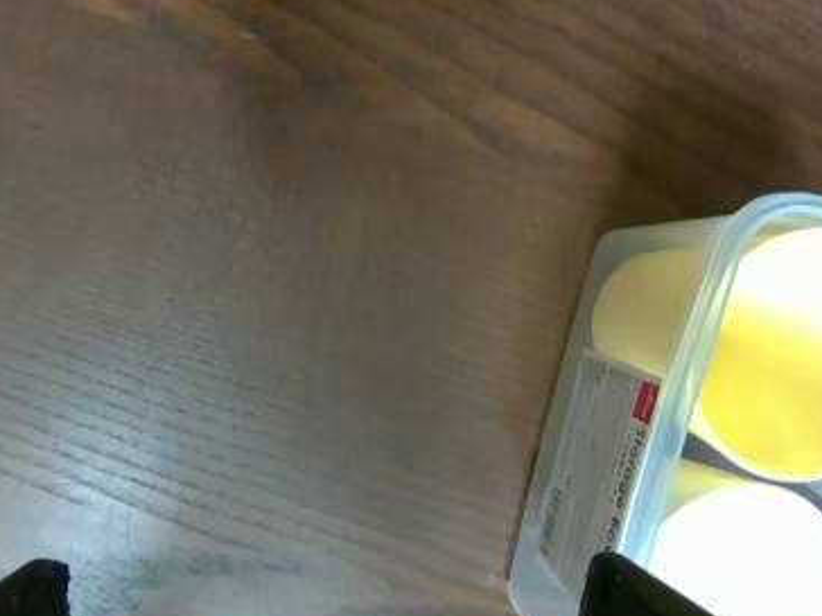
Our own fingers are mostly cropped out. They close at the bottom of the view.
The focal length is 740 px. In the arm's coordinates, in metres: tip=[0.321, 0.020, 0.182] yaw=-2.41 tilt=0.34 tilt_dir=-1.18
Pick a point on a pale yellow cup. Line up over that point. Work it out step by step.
Pale yellow cup: at (818, 368)
Where the gripper would land: (248, 356)
Error right in the picture ~ 0.182 m
Error up in the picture ~ 0.007 m
Picture right, in the arm's axes = (cos(yaw), sin(yaw)) = (cos(-2.41), sin(-2.41)) = (-0.744, -0.668)
Picture up, in the arm's axes = (-sin(yaw), cos(yaw)) = (0.668, -0.744)
Move = error right * picture right + error up * picture up = 0.182 * (-0.744, -0.668) + 0.007 * (0.668, -0.744) = (-0.131, -0.127) m
New position = tip + move = (0.321, 0.020) + (-0.131, -0.127) = (0.190, -0.107) m
Length of the move = sqrt((-0.131)**2 + (-0.127)**2) = 0.182 m
Lined up to begin with (within 0.02 m)? 0.182 >= 0.02, so no
